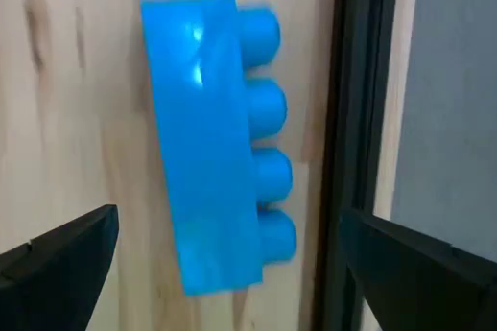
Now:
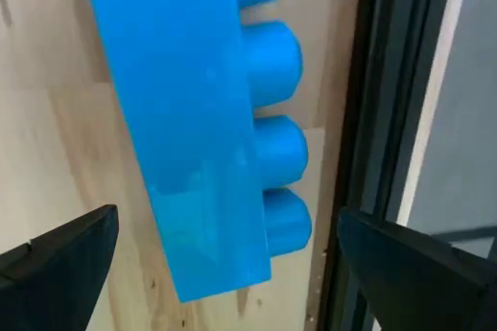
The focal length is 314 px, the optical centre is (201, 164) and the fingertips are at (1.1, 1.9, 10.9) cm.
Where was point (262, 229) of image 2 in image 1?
[255, 235]
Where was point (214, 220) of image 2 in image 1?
[217, 222]
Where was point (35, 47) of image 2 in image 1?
[97, 86]
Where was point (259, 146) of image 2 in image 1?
[255, 168]
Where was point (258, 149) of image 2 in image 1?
[254, 170]
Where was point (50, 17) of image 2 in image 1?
[111, 66]
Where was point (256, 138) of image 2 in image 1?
[252, 162]
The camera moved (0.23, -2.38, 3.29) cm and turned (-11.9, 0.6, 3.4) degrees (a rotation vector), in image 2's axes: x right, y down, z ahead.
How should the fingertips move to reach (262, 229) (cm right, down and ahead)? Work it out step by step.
Match in image 1: (255, 235)
Lens distortion: small
Corrected for the turn = (255, 235) rotated by (11.9, -0.6, -3.4) degrees = (252, 165)
Disparity in y = 165 - 229 = -64 px
Pixels from centre = 165 - 164 = 1 px
Depth = (focal length × move down - pixels from centre × move ahead) / disparity = (314 × (-2.38) - 1 × 3.29) / (-64) = (-747.32 - 3.29) / (-64) = -750.61 / (-64) = 11.7 cm
Right of the camera = (x - centre x) × depth / focal length = (262 - 201) × 11.7 / 314 = 2.3 cm
Down from the camera = (y - centre y) × depth / focal length = (229 - 164) × 11.7 / 314 = 2.4 cm
Offset = (right, down, depth) - fingertips = (2.3, 2.4, 11.7) - (1.1, 1.9, 10.9) = (1.2, 0.5, 0.8) cm
Between the fingers? maybe
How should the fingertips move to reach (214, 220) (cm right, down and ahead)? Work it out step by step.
Match in image 1: (217, 222)
Lens distortion: small
Corrected for the turn = (217, 222) rotated by (11.9, -0.6, -3.4) degrees = (215, 155)
Disparity in y = 155 - 220 = -65 px
Pixels from centre = 155 - 164 = -9 px
Depth = (focal length × move down - pixels from centre × move ahead) / disparity = (314 × (-2.38) - (-9) × 3.29) / (-65) = (-747.32 - (-29.61)) / (-65) = -717.71 / (-65) = 11.0 cm
Right of the camera = (x - centre x) × depth / focal length = (214 - 201) × 11.0 / 314 = 0.5 cm
Down from the camera = (y - centre y) × depth / focal length = (220 - 164) × 11.0 / 314 = 2.0 cm
Offset = (right, down, depth) - fingertips = (0.5, 2.0, 11.0) - (1.1, 1.9, 10.9) = (-0.6, 0.1, 0.1) cm
Between the fingers? yes
